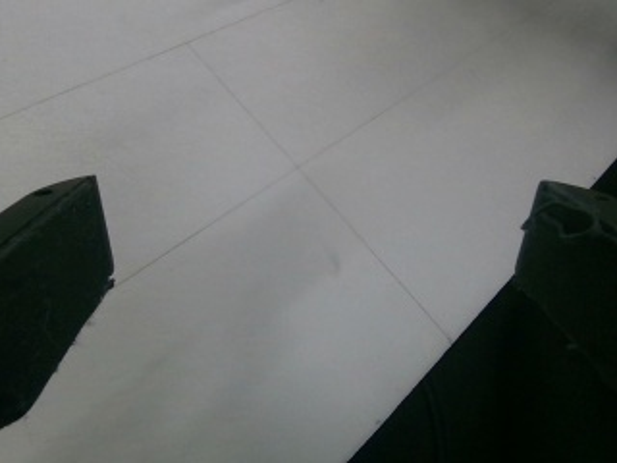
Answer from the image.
What depth would a depth sensor at the camera report for the spot at (172, 307)?
(A) 111.0 cm
(B) 30.9 cm
(C) 16.3 cm
(D) 58.6 cm
C
Which object lies further away from the lens, the spot at (602, 166) or the spot at (342, 166)?
(A) the spot at (602, 166)
(B) the spot at (342, 166)
A
Tell me the distance between the spot at (157, 199) and the spot at (342, 166).
(A) 13.1 cm
(B) 18.7 cm
(C) 9.2 cm
C
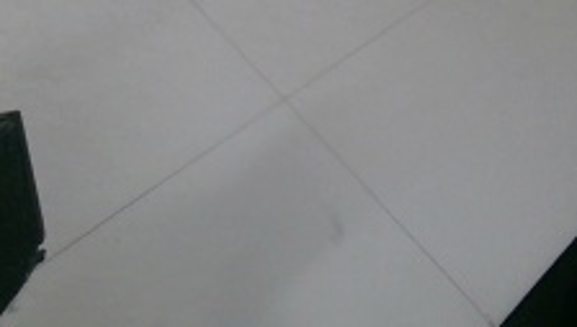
What depth would a depth sensor at the camera report for the spot at (266, 274)?
(A) 11.4 cm
(B) 17.6 cm
B
Which object lies further away from the lens, the spot at (261, 68) or the spot at (209, 207)?
(A) the spot at (209, 207)
(B) the spot at (261, 68)
B
Tell me the distance between the spot at (245, 91) and the spot at (287, 75).
(A) 1.8 cm
(B) 2.8 cm
A
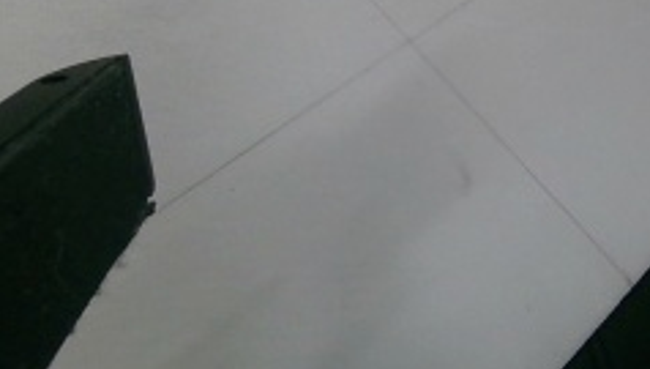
What depth would a depth sensor at the camera report for the spot at (146, 50)?
(A) 13.1 cm
(B) 19.0 cm
B
Which object lies further away from the lens, the spot at (613, 148) or the spot at (342, 367)?
(A) the spot at (613, 148)
(B) the spot at (342, 367)
A
Tell me the distance between the spot at (323, 280) and the spot at (591, 140).
(A) 2.8 cm
(B) 5.4 cm
(C) 1.5 cm
(D) 10.3 cm
D
